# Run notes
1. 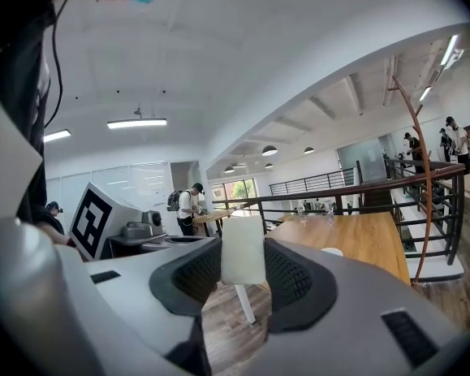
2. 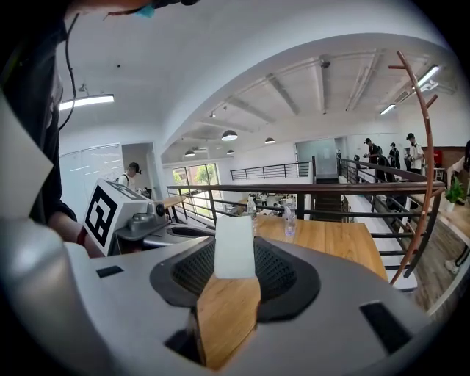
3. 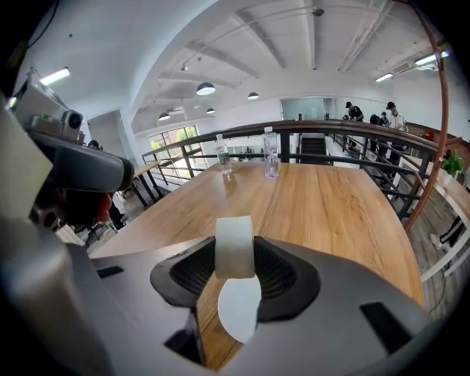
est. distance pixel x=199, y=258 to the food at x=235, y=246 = 0.03 meters.
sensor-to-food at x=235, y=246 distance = 0.09 meters.
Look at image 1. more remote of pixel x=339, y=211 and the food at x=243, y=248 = Pixel x=339, y=211.
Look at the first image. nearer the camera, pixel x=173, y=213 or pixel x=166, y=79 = Pixel x=166, y=79.
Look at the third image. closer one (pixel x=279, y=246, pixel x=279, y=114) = Pixel x=279, y=246.
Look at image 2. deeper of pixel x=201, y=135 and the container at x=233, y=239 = Pixel x=201, y=135.
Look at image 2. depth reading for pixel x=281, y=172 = 5.34 meters.
